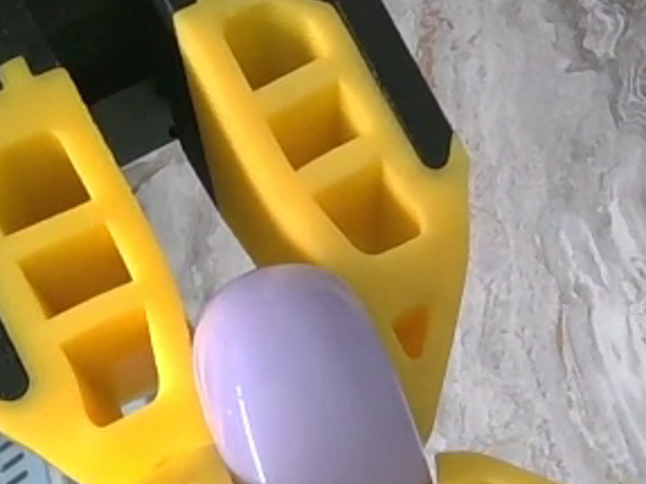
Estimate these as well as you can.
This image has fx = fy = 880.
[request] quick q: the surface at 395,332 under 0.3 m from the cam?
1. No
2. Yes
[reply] 2
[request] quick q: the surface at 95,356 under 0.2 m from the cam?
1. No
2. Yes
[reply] 2
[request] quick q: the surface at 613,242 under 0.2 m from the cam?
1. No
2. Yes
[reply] 1
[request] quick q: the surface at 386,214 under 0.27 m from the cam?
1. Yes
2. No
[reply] 1
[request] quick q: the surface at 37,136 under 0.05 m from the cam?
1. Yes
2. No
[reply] 2
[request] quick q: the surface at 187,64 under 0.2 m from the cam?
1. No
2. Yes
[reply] 2
